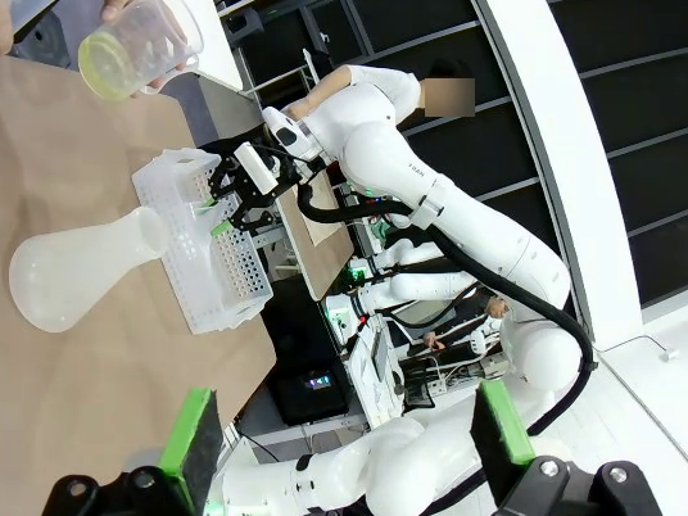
From where this photo was taken, how far away is the point at column 227, row 512? Report lengths in m.
It's about 0.76 meters away.
Using depth, how far is the point at column 605, row 10 from the point at column 610, row 229? Report lengths in m.
The distance is about 2.20 meters.
How far off is the point at column 665, row 276 from whoever took this picture? Report lengths in m.
Somewhere near 4.02 meters.
Along the viewing direction, how far away is the point at column 677, row 105? Report lengths in m.
3.66 meters, roughly.
Which is nearest the camera out of the point at column 200, row 321 and the point at column 610, row 229?
The point at column 200, row 321 sits closer.
Say how far the point at column 677, row 105 is from the point at column 609, row 215. Report lengths in m.
roughly 1.44 meters
